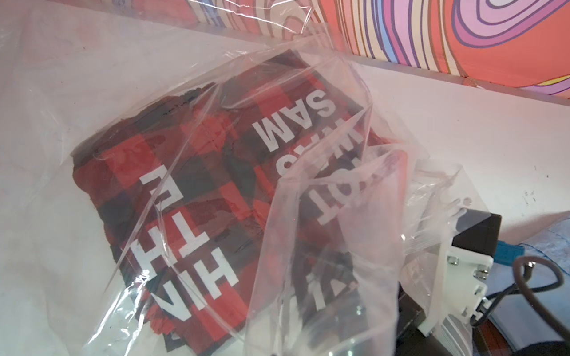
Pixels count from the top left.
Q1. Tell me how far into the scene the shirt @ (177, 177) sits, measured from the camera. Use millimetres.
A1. 301 mm

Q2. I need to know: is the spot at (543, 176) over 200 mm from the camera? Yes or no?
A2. yes

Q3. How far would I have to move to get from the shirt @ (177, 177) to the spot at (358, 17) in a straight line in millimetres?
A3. 356 mm

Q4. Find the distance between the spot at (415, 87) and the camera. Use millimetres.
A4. 491 mm

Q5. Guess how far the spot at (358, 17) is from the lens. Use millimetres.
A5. 472 mm

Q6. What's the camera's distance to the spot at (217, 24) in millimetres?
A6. 472 mm

